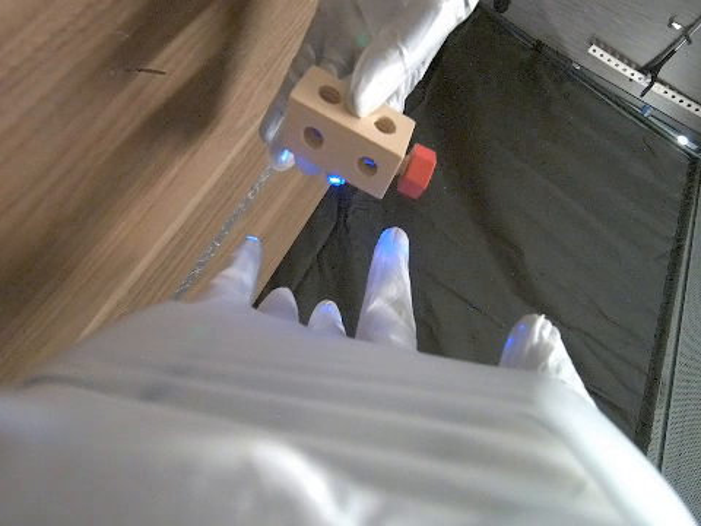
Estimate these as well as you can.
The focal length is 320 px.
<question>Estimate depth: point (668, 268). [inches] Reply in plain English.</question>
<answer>The depth is 31.6 in.</answer>
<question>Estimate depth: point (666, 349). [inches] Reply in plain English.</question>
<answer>The depth is 28.3 in.</answer>
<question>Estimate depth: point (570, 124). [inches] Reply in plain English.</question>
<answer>The depth is 34.7 in.</answer>
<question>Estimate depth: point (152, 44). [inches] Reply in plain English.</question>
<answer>The depth is 7.7 in.</answer>
